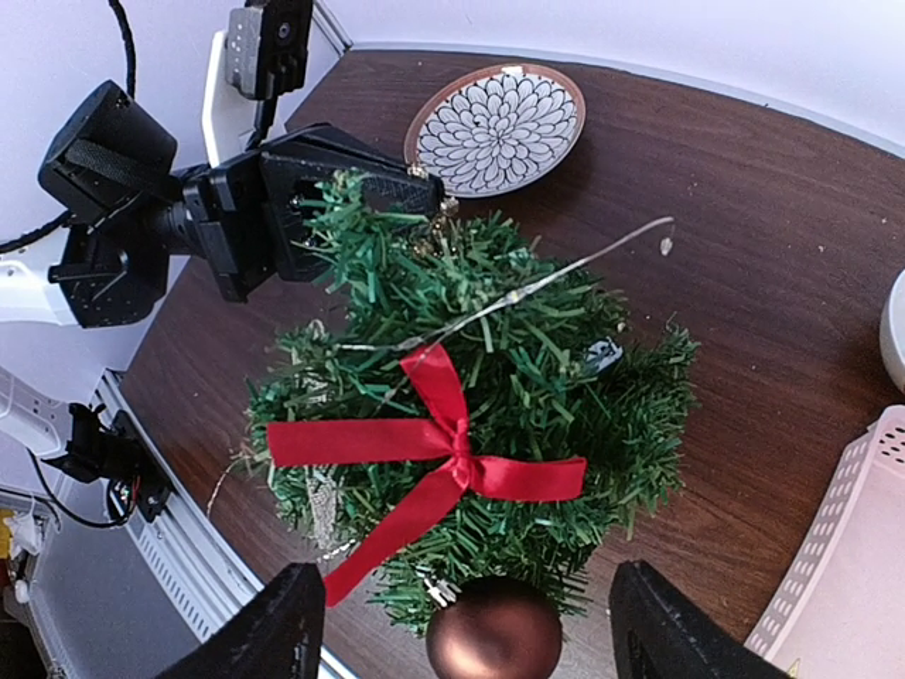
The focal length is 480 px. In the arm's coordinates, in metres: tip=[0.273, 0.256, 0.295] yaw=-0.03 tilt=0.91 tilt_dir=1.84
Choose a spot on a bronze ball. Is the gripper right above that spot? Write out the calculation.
Bronze ball: at (495, 640)
Going straight down, the gripper lands at: (539, 573)
Gap right in the picture ≈ -0.011 m
Gap up in the picture ≈ -0.021 m
Picture right, in the arm's axes = (cos(yaw), sin(yaw)) = (cos(-0.03), sin(-0.03)) = (1.000, -0.030)
Picture up, in the arm's axes = (-sin(yaw), cos(yaw)) = (0.030, 1.000)
Move = gap right × picture right + gap up × picture up = -0.011 × (1.000, -0.030) + (-0.021) × (0.030, 1.000) = (-0.012, -0.021) m
Target = tip + move = (0.273, 0.256) + (-0.012, -0.021) = (0.261, 0.235) m
Distance to move = √((-0.012)² + (-0.021)²) = 0.024 m
Lined up (within 0.02 m)? 0.024 ≥ 0.02, so no
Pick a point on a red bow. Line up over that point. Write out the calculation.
Red bow: at (453, 446)
Going straight down, the gripper lands at: (539, 573)
Gap right in the picture ≈ -0.016 m
Gap up in the picture ≈ 0.041 m
Picture right, in the arm's axes = (cos(yaw), sin(yaw)) = (cos(-0.03), sin(-0.03)) = (1.000, -0.030)
Picture up, in the arm's axes = (-sin(yaw), cos(yaw)) = (0.030, 1.000)
Move = gap right × picture right + gap up × picture up = -0.016 × (1.000, -0.030) + 0.041 × (0.030, 1.000) = (-0.015, 0.041) m
Target = tip + move = (0.273, 0.256) + (-0.015, 0.041) = (0.258, 0.297) m
Distance to move = √((-0.015)² + 0.041²) = 0.044 m
Lined up already (within 0.02 m)? 0.044 ≥ 0.02, so no
